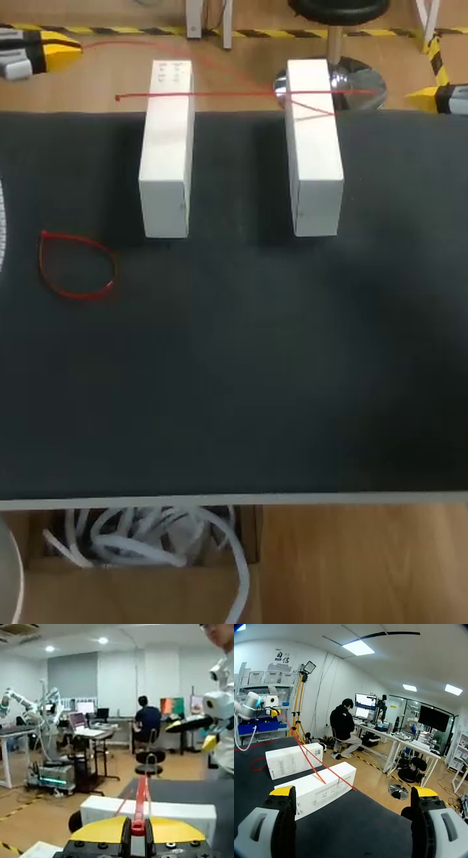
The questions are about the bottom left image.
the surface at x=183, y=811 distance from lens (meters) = 0.43
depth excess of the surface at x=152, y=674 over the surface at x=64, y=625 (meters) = 1.43
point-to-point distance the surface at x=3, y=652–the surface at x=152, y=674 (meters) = 3.77
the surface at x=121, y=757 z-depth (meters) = 4.53
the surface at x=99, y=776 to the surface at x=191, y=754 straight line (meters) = 2.23
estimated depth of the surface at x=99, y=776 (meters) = 3.36
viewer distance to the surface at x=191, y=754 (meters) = 4.61
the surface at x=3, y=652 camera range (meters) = 4.83
